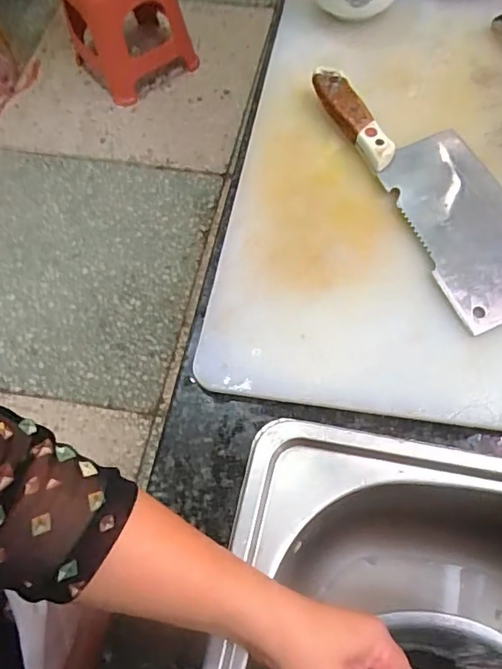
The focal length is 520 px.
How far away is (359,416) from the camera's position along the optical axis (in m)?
0.404

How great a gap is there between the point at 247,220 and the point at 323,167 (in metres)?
0.090

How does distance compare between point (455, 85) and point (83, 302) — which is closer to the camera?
point (455, 85)

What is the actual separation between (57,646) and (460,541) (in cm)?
38.9

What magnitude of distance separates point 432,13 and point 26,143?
141.6 cm

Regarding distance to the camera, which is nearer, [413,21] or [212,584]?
[212,584]

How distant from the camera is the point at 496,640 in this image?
1.160 ft

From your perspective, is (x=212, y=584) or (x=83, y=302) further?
(x=83, y=302)

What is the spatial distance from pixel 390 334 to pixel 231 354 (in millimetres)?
130

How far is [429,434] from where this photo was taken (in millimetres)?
387

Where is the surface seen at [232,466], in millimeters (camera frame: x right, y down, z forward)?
(-12, 103, 395)

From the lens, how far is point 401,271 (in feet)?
1.461

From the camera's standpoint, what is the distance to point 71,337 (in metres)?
1.385

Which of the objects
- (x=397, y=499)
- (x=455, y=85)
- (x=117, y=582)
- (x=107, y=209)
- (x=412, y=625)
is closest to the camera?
(x=117, y=582)

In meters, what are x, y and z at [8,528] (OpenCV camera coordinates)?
(-0.124, 0.103, 0.274)

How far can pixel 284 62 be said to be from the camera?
587mm

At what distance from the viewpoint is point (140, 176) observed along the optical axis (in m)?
1.673

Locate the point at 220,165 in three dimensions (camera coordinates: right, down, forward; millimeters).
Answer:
(-75, -465, 1582)

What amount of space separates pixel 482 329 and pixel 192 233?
3.852 feet

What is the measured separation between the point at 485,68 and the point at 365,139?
0.177 metres

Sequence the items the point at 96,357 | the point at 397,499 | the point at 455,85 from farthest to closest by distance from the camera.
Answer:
the point at 96,357 → the point at 455,85 → the point at 397,499

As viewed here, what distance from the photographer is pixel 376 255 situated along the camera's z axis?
1.484 ft

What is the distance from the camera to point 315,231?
0.473 meters
